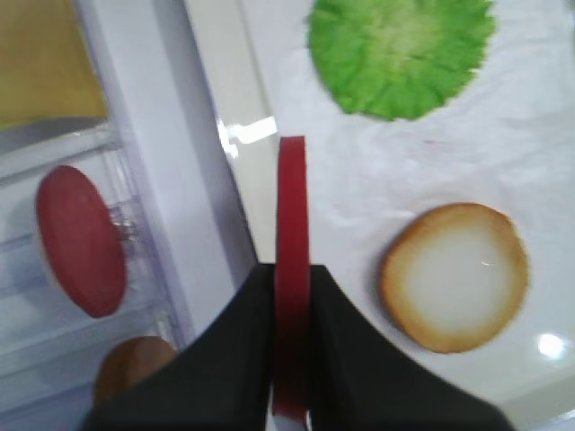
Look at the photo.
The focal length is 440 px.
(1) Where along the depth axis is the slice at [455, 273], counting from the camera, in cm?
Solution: 27.9
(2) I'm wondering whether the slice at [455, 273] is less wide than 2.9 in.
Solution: no
